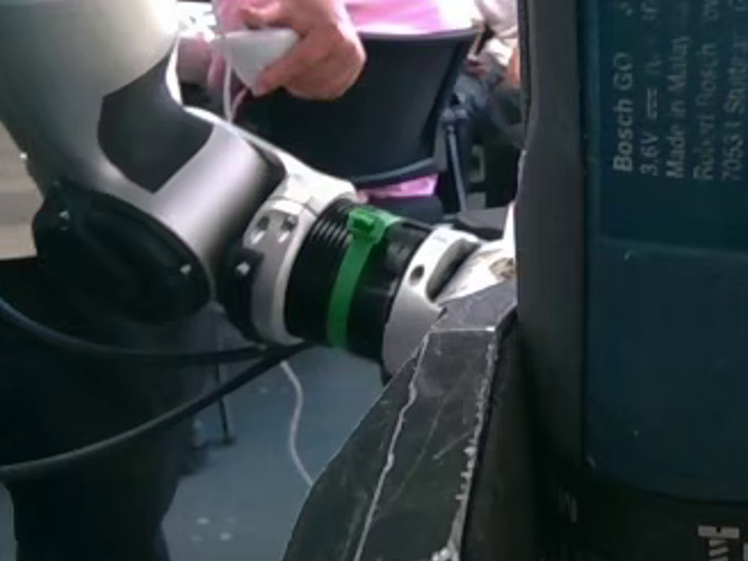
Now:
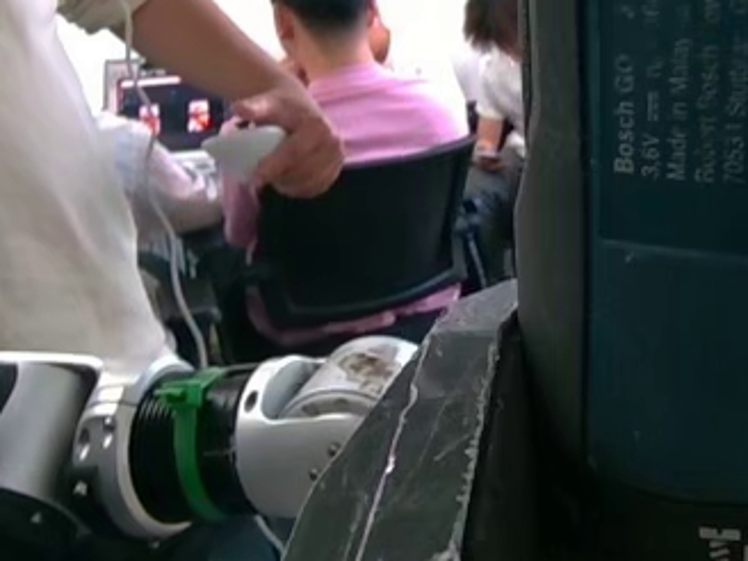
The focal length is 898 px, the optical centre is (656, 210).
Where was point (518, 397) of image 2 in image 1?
on the gripper
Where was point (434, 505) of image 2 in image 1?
on the gripper
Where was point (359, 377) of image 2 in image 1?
hidden
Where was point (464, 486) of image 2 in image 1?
on the gripper
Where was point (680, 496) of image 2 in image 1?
on the gripper
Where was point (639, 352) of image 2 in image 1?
on the gripper
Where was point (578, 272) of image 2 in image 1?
on the gripper
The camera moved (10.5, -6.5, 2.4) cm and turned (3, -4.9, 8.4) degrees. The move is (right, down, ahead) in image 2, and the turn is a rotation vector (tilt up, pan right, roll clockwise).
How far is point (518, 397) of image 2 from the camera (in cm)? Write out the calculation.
Same point in image 1: it moves with the camera, so can't triangulate
Depth by eye ≈ 7.5 cm
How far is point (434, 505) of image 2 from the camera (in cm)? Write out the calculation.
Same point in image 1: it moves with the camera, so can't triangulate
Depth by eye ≈ 6.0 cm
